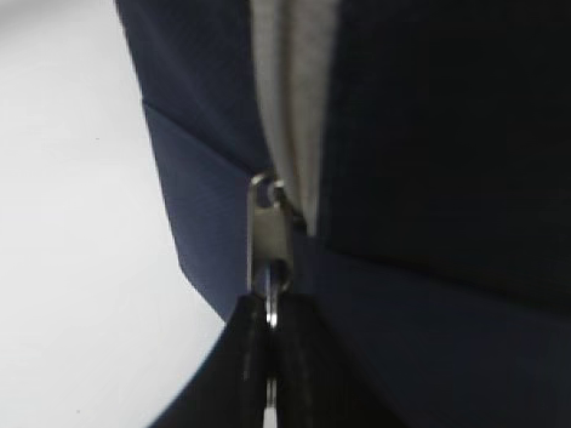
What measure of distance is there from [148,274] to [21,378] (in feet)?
0.187

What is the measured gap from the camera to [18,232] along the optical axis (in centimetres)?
25.9

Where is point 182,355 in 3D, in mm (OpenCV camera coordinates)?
(-36, 49, 207)

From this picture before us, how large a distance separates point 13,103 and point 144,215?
128 mm

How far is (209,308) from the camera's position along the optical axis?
219 millimetres

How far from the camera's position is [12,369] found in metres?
0.212

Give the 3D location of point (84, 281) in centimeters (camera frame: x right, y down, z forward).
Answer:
(-8.0, 2.7, 23.5)

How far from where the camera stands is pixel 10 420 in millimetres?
199

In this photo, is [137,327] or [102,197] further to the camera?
[102,197]

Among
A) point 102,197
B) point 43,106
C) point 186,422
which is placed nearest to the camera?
point 186,422

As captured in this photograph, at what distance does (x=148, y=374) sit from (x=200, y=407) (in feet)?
0.438

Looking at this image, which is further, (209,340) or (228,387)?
(209,340)

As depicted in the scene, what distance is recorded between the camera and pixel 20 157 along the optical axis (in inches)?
11.58

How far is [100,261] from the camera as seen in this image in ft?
0.793

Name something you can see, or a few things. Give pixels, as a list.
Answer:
- navy lunch bag (468, 126)

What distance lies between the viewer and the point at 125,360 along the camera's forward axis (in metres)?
0.209

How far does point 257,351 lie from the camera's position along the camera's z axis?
9.5cm

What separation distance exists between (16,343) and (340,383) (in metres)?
0.173
